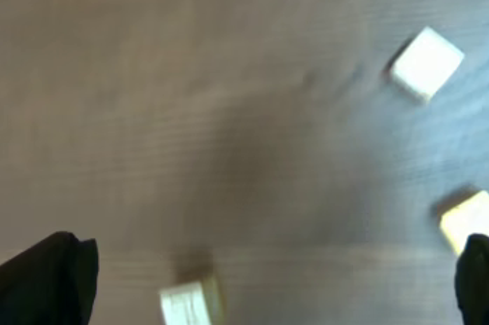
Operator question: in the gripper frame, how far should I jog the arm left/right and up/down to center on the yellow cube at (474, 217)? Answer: right 123 mm, down 103 mm
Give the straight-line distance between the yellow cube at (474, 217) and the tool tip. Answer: 208 mm
